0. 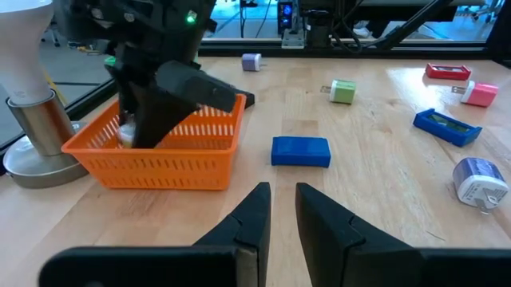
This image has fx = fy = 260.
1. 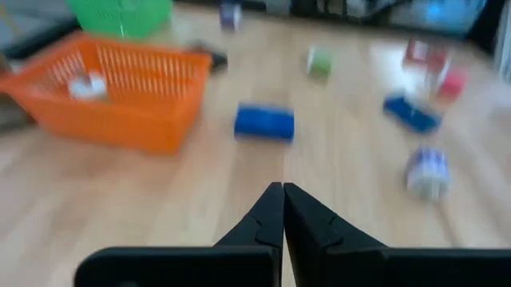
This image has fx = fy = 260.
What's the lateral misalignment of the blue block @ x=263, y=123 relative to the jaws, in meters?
0.004 left
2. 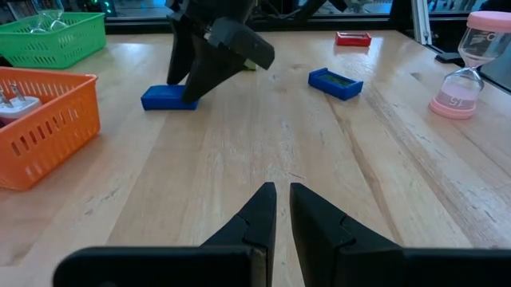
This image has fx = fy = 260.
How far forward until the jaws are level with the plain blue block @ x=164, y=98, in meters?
0.196
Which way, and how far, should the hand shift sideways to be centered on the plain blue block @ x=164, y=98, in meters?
0.117 left
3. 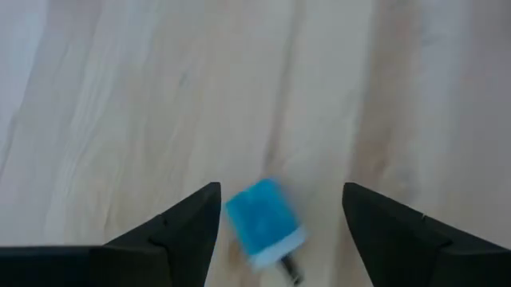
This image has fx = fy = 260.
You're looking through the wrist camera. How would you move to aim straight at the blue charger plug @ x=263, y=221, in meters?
0.007 left and 0.013 down
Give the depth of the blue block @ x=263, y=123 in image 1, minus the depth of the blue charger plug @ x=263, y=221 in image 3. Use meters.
0.156
